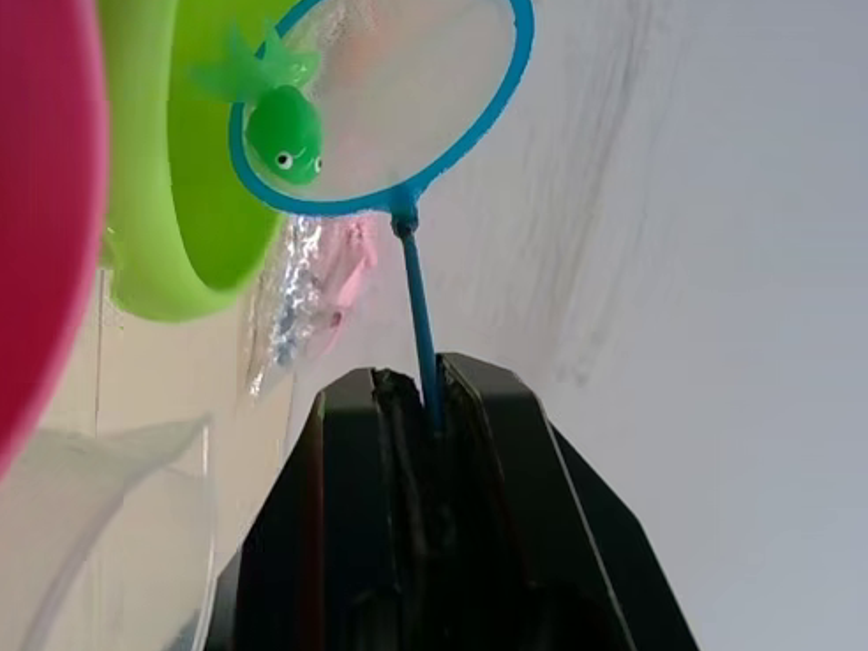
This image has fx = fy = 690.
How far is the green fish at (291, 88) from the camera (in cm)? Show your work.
Real span ≈ 2.2 cm
Edge pixels: (247, 124), (316, 69)
Apparent span = √((316 - 247)² + (124 - 69)²) = 88 px
Distance = focal length × real span / apparent span = 690 × 2.2 / 88 = 17.3 cm
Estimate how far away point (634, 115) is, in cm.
64.4
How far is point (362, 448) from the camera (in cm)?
7.0
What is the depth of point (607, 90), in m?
0.667
